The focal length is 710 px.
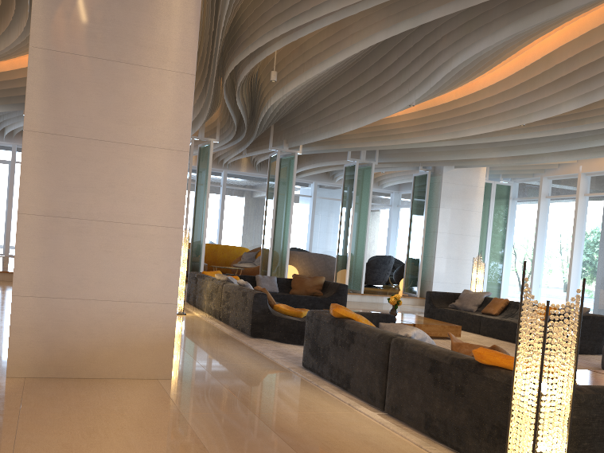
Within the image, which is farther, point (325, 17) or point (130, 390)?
point (325, 17)

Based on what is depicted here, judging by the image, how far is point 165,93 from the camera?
5.80 metres

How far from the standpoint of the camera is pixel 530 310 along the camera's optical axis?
2.92m

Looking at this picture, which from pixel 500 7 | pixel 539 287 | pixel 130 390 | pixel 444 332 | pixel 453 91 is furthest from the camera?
pixel 539 287

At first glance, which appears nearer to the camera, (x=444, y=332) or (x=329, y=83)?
(x=444, y=332)

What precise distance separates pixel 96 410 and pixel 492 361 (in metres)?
2.55

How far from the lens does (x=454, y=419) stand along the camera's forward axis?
417 cm

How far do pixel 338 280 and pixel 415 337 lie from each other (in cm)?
1236

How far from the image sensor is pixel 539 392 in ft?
8.99

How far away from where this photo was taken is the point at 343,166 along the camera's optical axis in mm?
20052

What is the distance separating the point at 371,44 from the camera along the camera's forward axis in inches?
317

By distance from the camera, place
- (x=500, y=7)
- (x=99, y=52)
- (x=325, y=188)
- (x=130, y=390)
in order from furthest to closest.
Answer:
(x=325, y=188) → (x=500, y=7) → (x=99, y=52) → (x=130, y=390)

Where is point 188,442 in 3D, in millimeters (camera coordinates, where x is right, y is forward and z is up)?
(-657, 4023, -1244)

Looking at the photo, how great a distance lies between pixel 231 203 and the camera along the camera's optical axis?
23.7 metres

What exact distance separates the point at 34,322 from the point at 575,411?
3998 mm

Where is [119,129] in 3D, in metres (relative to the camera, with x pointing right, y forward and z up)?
(-1.43, 5.68, 0.76)

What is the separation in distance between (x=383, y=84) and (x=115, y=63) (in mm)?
6282

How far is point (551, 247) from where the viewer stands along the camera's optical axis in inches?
686

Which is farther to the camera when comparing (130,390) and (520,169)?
(520,169)

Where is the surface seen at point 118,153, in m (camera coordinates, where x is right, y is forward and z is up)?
(-1.44, 5.68, 0.57)

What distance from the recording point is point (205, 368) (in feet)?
21.2

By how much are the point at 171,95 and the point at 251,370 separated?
8.38ft

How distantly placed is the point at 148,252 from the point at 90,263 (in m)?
0.45
